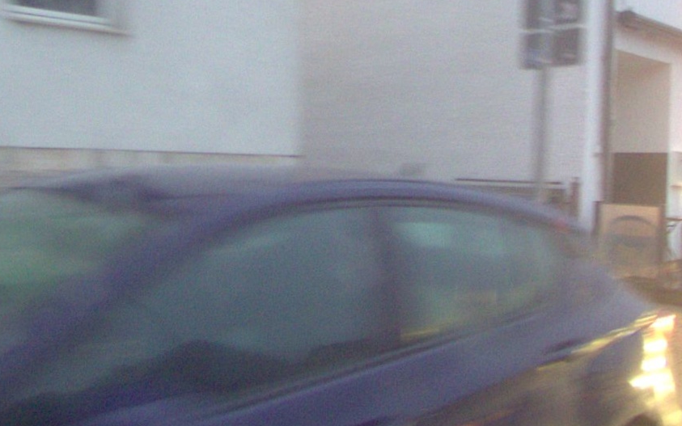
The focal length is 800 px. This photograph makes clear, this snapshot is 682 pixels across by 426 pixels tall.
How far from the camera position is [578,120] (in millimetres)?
10114

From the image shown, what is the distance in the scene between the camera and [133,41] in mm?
5547

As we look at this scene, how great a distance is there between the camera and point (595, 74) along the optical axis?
10.0m

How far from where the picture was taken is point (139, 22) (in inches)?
219

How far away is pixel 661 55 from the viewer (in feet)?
38.2

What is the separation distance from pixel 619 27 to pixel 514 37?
126 centimetres

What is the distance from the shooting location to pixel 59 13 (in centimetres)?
539

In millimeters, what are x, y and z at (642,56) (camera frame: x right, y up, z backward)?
(4202, 2144, -11777)

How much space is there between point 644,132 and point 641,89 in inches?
28.6

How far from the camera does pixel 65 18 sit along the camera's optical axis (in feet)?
17.7

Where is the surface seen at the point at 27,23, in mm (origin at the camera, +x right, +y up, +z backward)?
(-2048, 1188, -5007)

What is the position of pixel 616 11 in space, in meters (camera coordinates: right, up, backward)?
(3.30, 2.36, -10.09)

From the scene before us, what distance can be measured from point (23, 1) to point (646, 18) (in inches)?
323

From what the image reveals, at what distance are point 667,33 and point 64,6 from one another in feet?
29.3

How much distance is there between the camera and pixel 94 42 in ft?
17.5

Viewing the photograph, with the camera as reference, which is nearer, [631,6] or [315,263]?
[315,263]

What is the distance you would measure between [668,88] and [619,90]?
78.4 inches

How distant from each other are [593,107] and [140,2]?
633cm

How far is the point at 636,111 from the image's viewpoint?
498 inches
